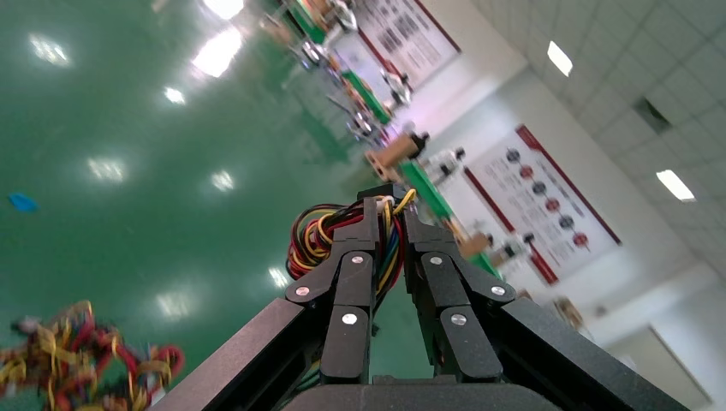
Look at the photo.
What's the spatial distance between pixel column 609, row 147 and pixel column 57, row 32?
(a) 29.6ft
(b) 64.2ft
(c) 43.6ft
Answer: a
is pixel column 546, row 152 nearer to camera compared to pixel column 674, row 78
(a) No
(b) Yes
Answer: a
Quick check: how far is pixel column 674, row 78 from pixel column 130, row 137?
(a) 22.4ft
(b) 14.4ft
(c) 5.9ft
(d) 9.2ft
Answer: a
Looking at this photo, what's the depth of pixel column 557, row 275?
(a) 49.8ft
(b) 26.9ft
Answer: b
How far back from the lens is pixel column 57, row 32?
(a) 7.3ft
(b) 31.9ft
(c) 19.5ft
(d) 12.0ft
Answer: a
Quick one: depth of pixel column 130, row 137?
(a) 7.3ft
(b) 43.9ft
(c) 13.3ft
(d) 24.1ft
Answer: a
